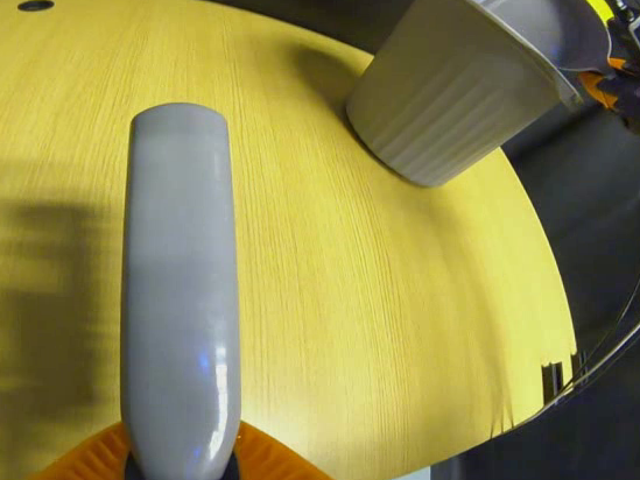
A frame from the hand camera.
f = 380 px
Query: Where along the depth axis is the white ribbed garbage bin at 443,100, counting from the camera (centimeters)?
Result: 34.0
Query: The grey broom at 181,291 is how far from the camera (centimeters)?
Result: 10.3
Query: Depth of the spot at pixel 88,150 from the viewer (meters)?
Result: 0.238
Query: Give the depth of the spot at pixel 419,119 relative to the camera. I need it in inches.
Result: 14.6
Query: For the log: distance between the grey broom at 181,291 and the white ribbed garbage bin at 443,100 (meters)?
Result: 0.340
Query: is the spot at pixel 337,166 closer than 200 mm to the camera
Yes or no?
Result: No
